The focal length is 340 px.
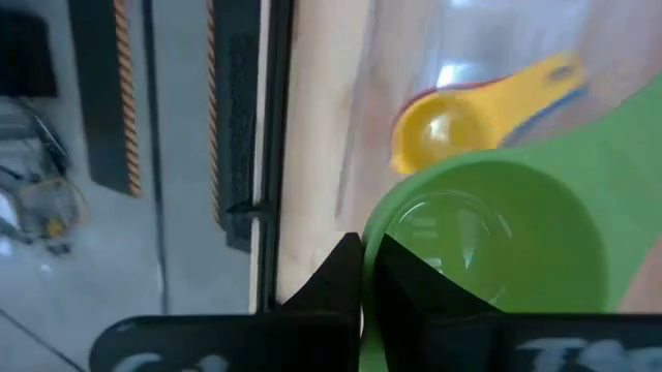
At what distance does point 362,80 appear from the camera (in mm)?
356

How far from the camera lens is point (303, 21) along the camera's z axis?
0.372 meters

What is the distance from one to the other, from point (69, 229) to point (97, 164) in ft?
1.913

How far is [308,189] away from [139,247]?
171.5 cm

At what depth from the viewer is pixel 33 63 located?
1.737 m

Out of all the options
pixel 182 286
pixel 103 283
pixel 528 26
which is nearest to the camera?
pixel 528 26

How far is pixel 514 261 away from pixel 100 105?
2.017 meters

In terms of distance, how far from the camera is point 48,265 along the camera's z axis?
2127 mm

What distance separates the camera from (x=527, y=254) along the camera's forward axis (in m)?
0.131

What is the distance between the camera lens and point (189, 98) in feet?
4.551

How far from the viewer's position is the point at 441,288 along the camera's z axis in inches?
2.64

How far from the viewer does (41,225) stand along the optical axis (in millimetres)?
1918

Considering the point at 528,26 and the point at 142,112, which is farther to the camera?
the point at 142,112

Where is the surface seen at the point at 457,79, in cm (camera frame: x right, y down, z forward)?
(11.6, -10.4, 31.4)

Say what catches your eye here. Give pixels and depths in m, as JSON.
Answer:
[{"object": "yellow cup", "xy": [445, 130], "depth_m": 0.310}, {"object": "green measuring cup", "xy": [497, 238], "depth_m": 0.133}]

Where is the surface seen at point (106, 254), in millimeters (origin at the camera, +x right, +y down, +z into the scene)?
(-1339, 384, 1949)

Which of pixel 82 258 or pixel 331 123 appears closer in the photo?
pixel 331 123

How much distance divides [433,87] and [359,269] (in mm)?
288
